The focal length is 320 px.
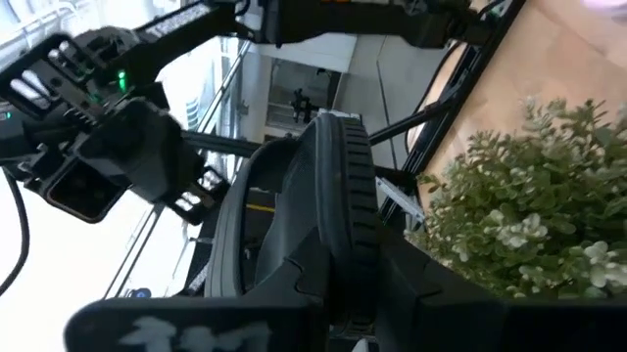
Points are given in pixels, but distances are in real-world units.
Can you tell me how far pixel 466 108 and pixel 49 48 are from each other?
64.8 cm

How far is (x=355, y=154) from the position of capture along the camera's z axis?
10.4 cm

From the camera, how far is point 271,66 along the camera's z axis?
14.721 ft

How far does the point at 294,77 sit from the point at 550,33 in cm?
424.2

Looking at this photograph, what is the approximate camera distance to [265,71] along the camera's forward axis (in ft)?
14.760

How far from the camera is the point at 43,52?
200 mm

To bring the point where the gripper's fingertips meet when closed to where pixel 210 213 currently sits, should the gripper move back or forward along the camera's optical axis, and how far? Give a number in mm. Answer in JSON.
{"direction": "forward", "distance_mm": 200}

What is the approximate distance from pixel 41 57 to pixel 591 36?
553mm

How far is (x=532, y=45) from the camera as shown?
0.483 m

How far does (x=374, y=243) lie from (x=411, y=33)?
54.5 centimetres

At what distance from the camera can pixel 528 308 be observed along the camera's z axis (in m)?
0.034

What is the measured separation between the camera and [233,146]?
2.403 feet

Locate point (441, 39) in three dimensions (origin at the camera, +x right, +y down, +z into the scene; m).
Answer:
(0.220, -0.240, 0.547)

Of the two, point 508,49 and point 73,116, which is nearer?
point 73,116

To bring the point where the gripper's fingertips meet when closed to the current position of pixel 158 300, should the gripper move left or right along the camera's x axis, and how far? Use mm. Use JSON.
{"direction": "left", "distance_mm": 28}

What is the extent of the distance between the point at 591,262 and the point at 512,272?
0.025 m

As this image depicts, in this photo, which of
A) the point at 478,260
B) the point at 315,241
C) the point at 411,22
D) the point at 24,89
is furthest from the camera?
the point at 411,22

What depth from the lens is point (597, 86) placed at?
36.4 cm

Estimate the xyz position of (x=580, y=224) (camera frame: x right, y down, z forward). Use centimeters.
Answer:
(8.2, 1.4, 9.7)

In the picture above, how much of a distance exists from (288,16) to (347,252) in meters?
0.478

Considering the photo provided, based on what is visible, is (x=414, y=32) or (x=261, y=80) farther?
(x=261, y=80)

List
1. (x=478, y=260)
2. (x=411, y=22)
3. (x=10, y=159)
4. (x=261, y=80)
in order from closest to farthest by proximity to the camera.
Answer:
(x=478, y=260) < (x=10, y=159) < (x=411, y=22) < (x=261, y=80)

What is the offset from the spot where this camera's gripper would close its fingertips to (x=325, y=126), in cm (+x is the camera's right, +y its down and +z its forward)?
(-0.7, -3.7, 0.5)

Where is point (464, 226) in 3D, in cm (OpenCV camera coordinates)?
(5.2, 1.7, 10.9)

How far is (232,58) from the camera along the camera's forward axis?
4.435 metres

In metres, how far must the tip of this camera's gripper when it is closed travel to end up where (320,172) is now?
0.023

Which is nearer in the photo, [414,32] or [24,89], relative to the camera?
[24,89]
